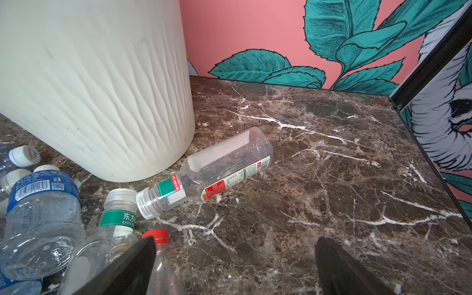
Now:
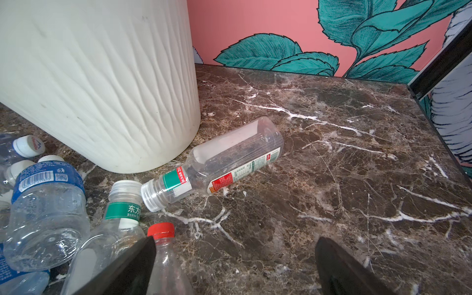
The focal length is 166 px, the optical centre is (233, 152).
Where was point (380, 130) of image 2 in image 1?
[364, 139]
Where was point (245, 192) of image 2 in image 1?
[237, 199]
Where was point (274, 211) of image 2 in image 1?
[265, 217]
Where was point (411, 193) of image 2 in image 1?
[393, 198]
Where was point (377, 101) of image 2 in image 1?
[361, 111]
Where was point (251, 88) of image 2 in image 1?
[243, 99]
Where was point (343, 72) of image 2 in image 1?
[330, 84]
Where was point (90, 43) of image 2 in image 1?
[94, 63]
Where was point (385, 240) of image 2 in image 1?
[370, 243]
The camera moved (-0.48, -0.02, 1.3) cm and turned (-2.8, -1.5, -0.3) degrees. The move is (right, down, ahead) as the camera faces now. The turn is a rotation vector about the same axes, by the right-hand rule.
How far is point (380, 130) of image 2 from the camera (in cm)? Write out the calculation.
Same point in image 1: (364, 139)
Lens distortion: small
Without the rotation = (364, 139) rotated by (2.8, 1.5, 0.3) degrees = (372, 131)
Disparity in x = 372 - 380 = -8 px, too small to triangulate
Depth ≈ 32.7 cm
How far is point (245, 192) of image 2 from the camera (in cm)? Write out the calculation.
Same point in image 1: (237, 199)
Lens distortion: small
Without the rotation = (237, 199) rotated by (2.8, 1.5, 0.3) degrees = (241, 190)
Disparity in x = 241 - 245 = -4 px, too small to triangulate
Depth ≈ 26.0 cm
